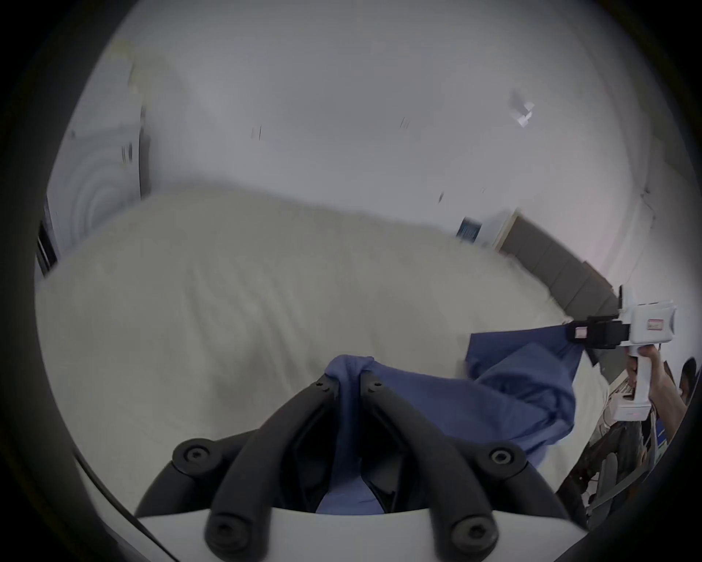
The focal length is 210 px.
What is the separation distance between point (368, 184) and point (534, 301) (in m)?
0.977

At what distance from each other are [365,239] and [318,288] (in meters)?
0.326

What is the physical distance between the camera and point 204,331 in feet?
0.832

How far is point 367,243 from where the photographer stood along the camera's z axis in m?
0.649

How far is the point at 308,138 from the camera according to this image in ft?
2.514

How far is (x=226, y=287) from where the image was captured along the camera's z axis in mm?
331

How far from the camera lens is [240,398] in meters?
0.207

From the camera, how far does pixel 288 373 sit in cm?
25.6

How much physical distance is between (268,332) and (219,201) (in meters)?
0.598

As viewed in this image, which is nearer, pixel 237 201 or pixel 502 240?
pixel 237 201

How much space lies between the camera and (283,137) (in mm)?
742

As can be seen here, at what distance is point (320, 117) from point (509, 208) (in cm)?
132.0

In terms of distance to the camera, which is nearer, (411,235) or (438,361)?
(438,361)

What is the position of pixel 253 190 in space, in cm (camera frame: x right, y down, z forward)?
(-43.9, -40.7, 80.6)

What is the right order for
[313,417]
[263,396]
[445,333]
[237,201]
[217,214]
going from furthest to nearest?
[237,201] → [217,214] → [445,333] → [263,396] → [313,417]

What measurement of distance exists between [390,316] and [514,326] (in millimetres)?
460

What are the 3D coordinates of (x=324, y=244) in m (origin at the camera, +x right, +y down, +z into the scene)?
(-0.075, -0.100, 0.559)

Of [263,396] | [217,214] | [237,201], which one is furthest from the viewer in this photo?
[237,201]

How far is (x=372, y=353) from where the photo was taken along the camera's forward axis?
0.322 m

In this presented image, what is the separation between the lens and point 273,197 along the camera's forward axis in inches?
31.46

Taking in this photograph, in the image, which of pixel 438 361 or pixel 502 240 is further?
pixel 502 240

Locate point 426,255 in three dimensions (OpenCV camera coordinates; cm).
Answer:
(27.3, -9.3, 71.8)

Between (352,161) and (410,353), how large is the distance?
2.837 feet
